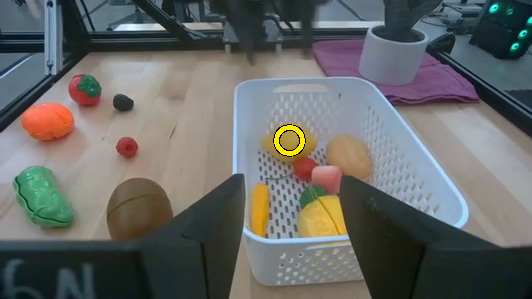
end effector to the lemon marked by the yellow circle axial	7.3 inches.
